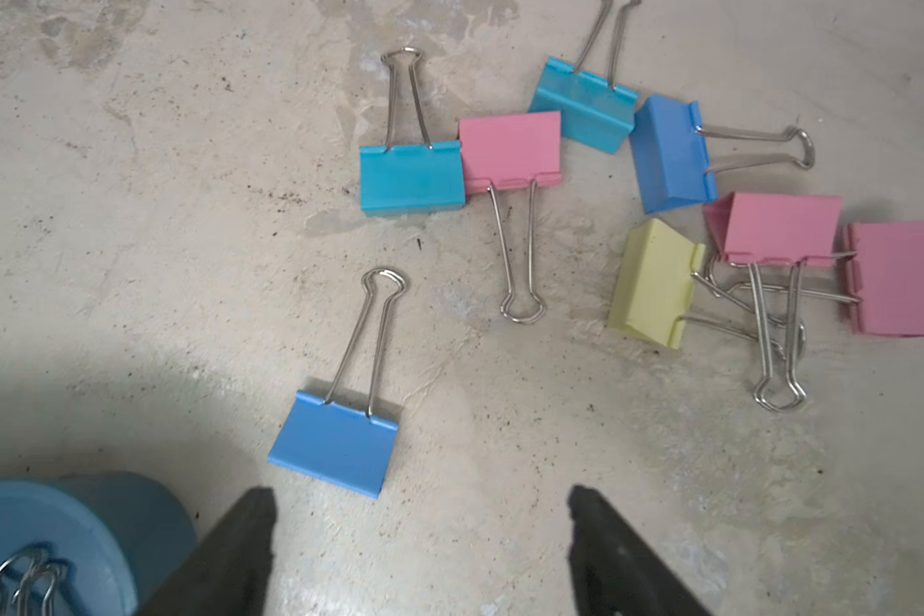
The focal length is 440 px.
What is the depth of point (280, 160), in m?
0.242
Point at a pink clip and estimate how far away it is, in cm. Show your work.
Position in the image: (509, 146)
Edges: (463, 156), (559, 148)
Apparent size = √((559 − 463)² + (156 − 148)²) = 96 px
Real size ≈ 4.9 cm
Depth = focal length × real size / apparent size = 440 × 4.9 / 96 = 22.5 cm
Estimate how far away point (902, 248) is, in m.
0.210
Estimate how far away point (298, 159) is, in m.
0.242
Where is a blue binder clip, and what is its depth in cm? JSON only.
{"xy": [595, 105], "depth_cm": 22.6}
